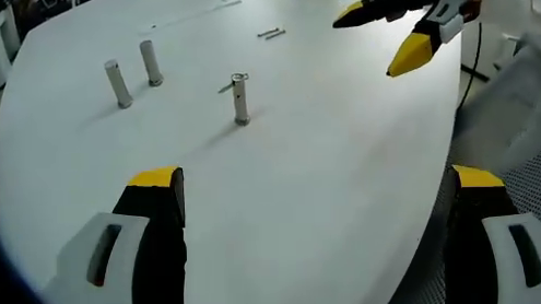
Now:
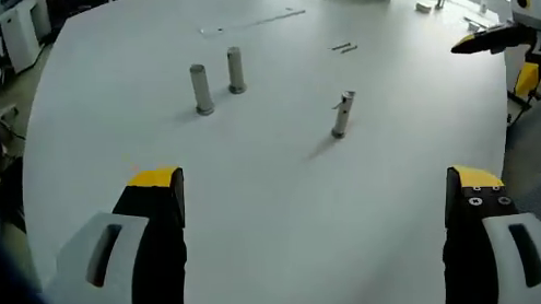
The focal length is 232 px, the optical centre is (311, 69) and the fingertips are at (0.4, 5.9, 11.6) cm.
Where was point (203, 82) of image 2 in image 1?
[118, 78]
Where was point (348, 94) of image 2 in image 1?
[238, 77]
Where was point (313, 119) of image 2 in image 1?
[219, 107]
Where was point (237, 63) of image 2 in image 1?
[151, 57]
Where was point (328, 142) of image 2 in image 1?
[229, 130]
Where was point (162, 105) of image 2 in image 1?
[91, 104]
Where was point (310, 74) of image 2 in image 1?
[228, 62]
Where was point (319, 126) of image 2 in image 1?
[222, 113]
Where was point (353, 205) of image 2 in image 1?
[247, 196]
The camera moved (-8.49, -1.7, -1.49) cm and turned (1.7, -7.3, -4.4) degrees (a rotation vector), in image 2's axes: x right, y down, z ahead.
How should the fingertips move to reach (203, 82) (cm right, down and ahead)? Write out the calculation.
Match in image 1: (118, 78)
Lens distortion: too large to triangulate
Depth ≈ 25.5 cm
Right of the camera ≈ -12.9 cm
Down from the camera ≈ 1.5 cm
Offset = (right, down, depth) - fingertips = (-12.9, 1.5, 25.5) - (0.4, 5.9, 11.6) = (-13.3, -4.4, 13.9) cm
Would the fingertips close on that exact spot? no
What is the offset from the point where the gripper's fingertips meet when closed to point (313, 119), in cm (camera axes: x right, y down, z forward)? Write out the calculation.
Match in image 1: (219, 107)
Lens distortion: too large to triangulate
Depth ≈ 29.6 cm
Right of the camera = (x - centre x) * depth / focal length = (313 - 311) * 29.6 / 232 = 0.3 cm
Down from the camera = (y - centre y) * depth / focal length = (119 - 69) * 29.6 / 232 = 6.4 cm
Offset = (right, down, depth) - fingertips = (0.3, 6.4, 29.6) - (0.4, 5.9, 11.6) = (-0.1, 0.5, 18.0) cm
Would the fingertips close on that exact spot? no
